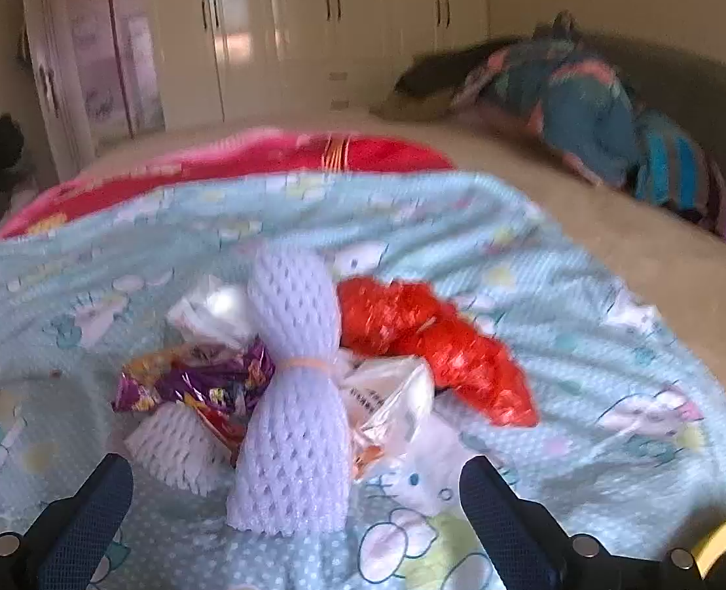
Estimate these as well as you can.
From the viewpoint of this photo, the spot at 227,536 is 0.5 ft away.
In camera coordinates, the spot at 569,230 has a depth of 2.0 ft.
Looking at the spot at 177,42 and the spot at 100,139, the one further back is the spot at 100,139.
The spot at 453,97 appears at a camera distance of 4.7 ft.
